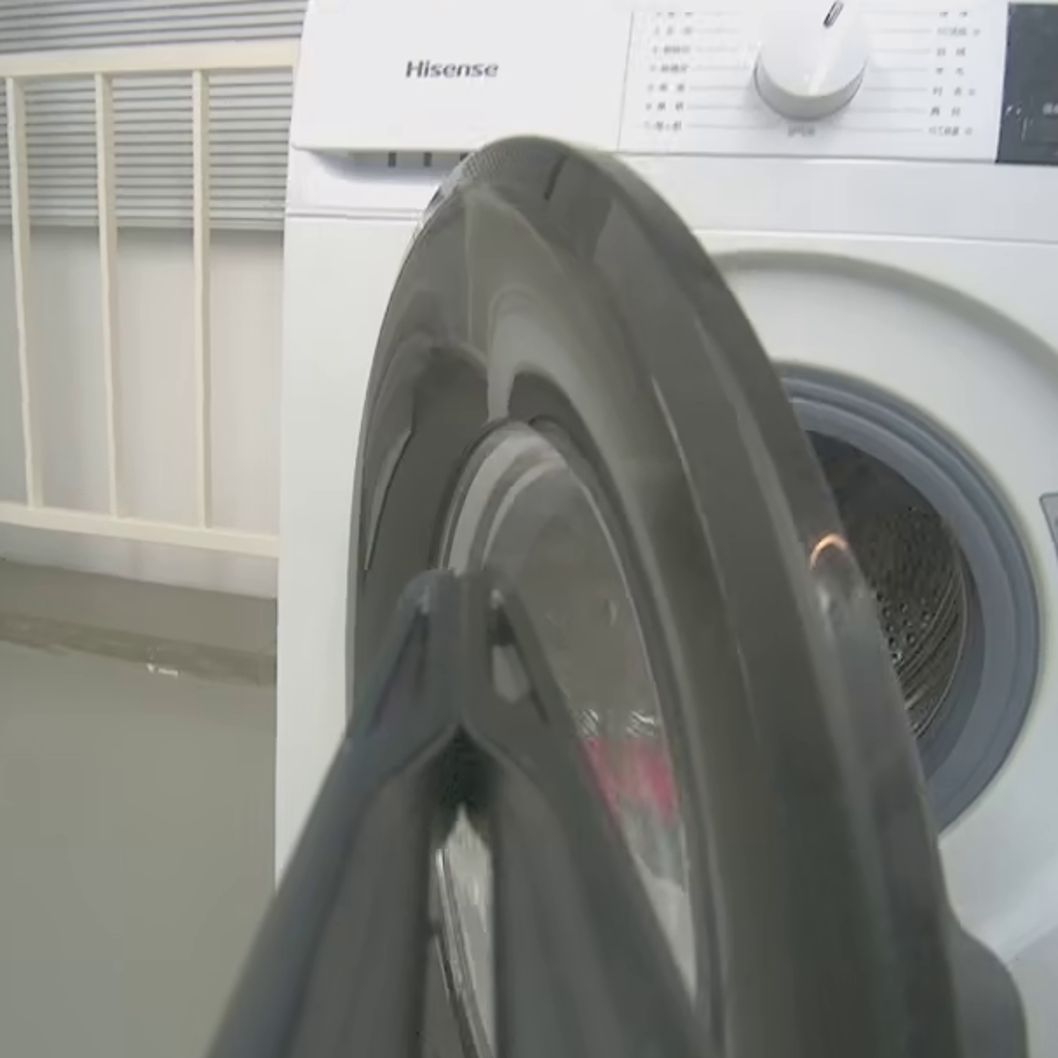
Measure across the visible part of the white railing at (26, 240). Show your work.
Actual size ≈ 87.0 cm
Endpoints: (25, 527), (28, 54)
Size in the image = √((28 − 25)² + (527 − 54)²) = 473 px
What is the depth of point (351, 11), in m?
0.496
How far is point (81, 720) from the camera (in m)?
1.412
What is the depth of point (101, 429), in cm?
162.6
